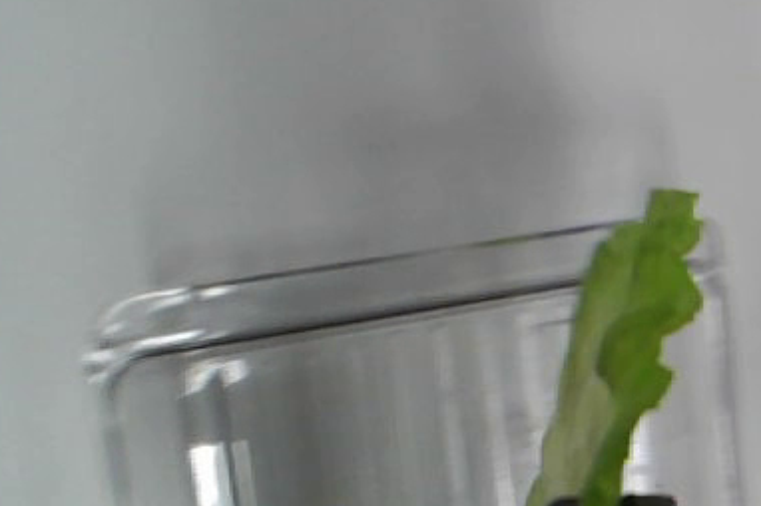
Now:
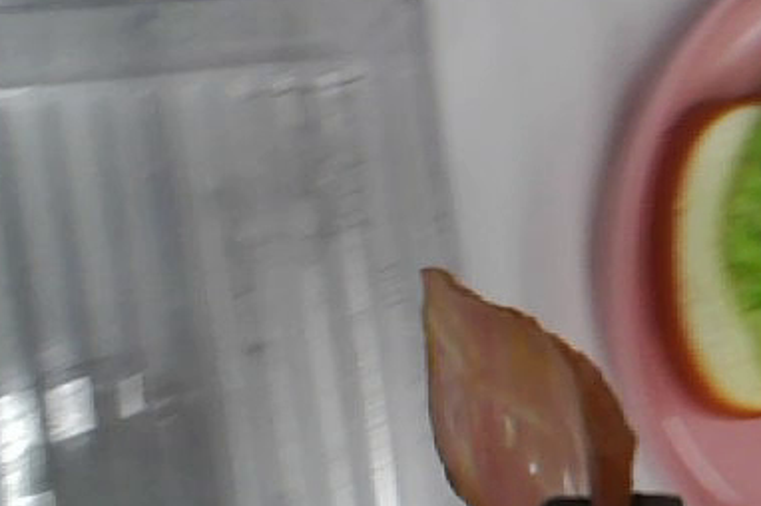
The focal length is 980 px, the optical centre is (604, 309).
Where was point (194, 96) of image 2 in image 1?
[492, 327]
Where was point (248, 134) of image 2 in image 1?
[537, 360]
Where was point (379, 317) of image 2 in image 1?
out of view
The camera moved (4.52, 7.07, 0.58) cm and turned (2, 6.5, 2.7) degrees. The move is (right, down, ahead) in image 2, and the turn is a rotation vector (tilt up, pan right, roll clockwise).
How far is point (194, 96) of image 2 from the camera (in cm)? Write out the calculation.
Match in image 1: (492, 327)
Lens distortion: small
With the camera's turn undone = (492, 327) rotated by (-2, -6.5, -2.7) degrees = (379, 370)
Parallax in y = 370 - 96 = 274 px
Pixels from centre = 370 - 309 = 61 px
Depth = (focal length * move down - pixels from centre * move ahead) / parallax = (980 * 7.07 - 61 * 0.58) / 274 = (6928.6 - 35.38) / 274 = 6893.22 / 274 = 25.2 cm
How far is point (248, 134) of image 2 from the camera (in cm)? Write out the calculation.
Match in image 1: (537, 360)
Lens distortion: small
With the camera's turn undone = (537, 360) rotated by (-2, -6.5, -2.7) degrees = (427, 401)
Parallax in y = 401 - 134 = 267 px
Pixels from centre = 401 - 309 = 92 px
Depth = (focal length * move down - pixels from centre * move ahead) / parallax = (980 * 7.07 - 92 * 0.58) / 267 = (6928.6 - 53.36) / 267 = 6875.24 / 267 = 25.7 cm
